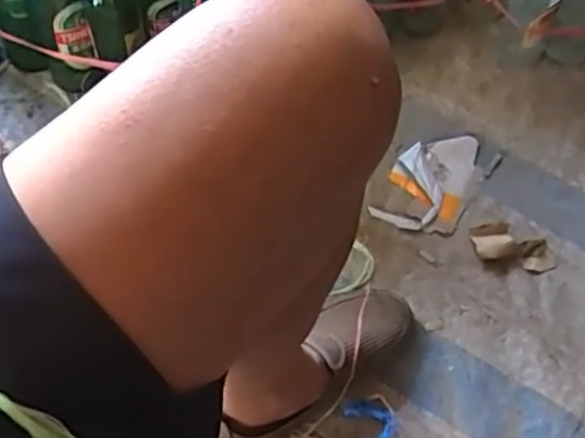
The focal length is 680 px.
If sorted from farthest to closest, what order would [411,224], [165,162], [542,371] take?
[411,224] > [542,371] > [165,162]

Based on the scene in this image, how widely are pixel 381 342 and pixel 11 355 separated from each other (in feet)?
1.741

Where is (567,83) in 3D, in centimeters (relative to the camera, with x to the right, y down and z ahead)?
(42.8, -21.2, 106.2)

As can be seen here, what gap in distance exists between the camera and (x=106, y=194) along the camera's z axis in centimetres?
27.8

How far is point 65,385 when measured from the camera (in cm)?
28.8

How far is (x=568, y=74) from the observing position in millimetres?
1071

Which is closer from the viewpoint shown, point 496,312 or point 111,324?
point 111,324

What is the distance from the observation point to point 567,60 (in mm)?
1083

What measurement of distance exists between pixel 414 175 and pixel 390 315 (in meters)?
0.230

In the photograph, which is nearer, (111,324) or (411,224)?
(111,324)

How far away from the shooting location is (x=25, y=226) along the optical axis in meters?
0.278

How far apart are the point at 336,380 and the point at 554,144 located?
530 mm

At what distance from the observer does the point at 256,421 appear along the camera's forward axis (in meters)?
0.658

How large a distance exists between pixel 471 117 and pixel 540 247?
23.1 centimetres

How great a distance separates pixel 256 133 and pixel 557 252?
2.341 ft

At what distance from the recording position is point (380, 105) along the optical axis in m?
0.314

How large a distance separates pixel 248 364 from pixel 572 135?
67.6cm

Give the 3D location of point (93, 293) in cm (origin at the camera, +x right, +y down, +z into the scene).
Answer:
(-8.3, 3.1, 28.3)

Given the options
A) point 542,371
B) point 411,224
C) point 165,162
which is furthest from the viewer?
point 411,224

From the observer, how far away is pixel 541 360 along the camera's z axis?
809 millimetres

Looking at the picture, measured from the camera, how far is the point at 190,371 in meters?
0.346

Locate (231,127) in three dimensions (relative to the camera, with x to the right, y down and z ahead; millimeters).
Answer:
(-25, -38, 282)

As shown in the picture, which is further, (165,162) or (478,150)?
(478,150)
